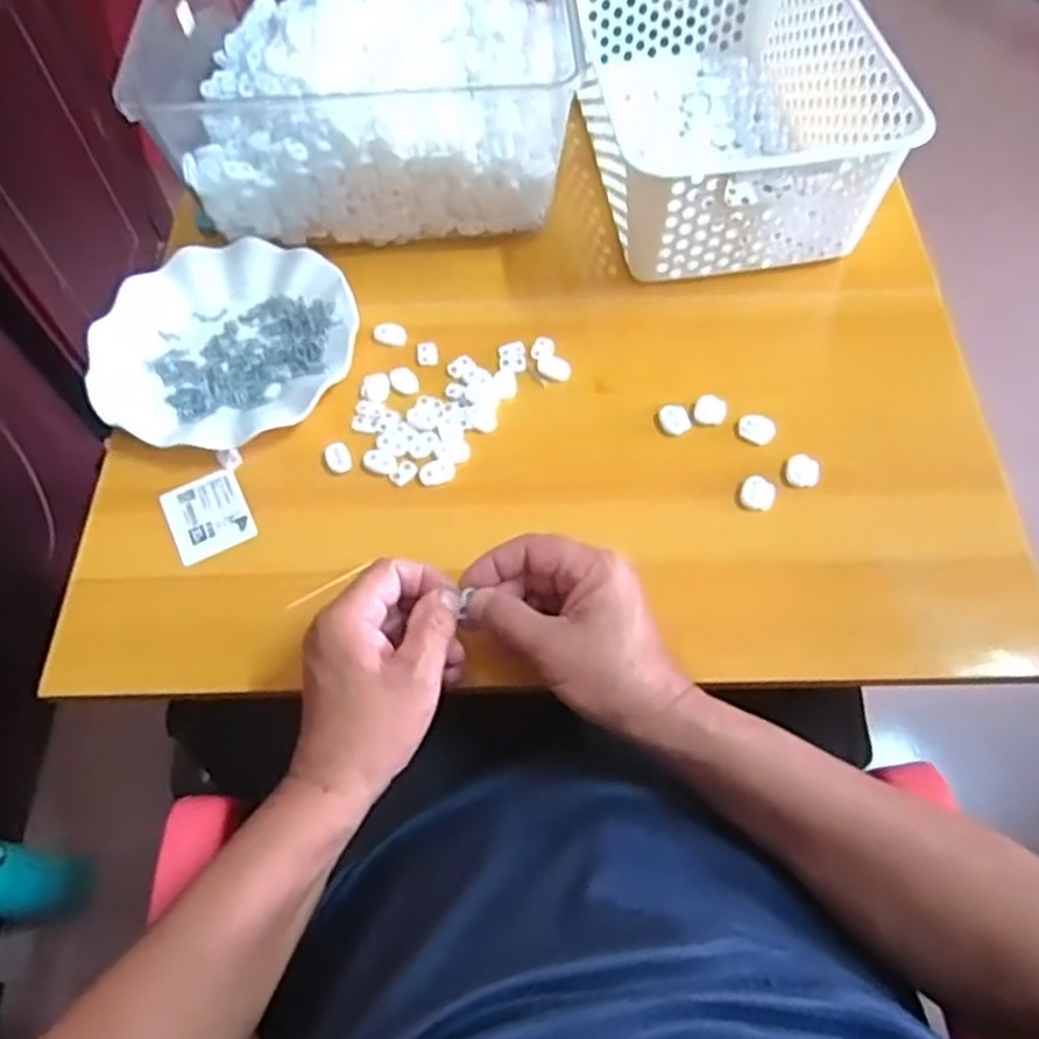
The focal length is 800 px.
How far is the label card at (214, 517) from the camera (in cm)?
52.7
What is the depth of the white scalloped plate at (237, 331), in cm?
58.2
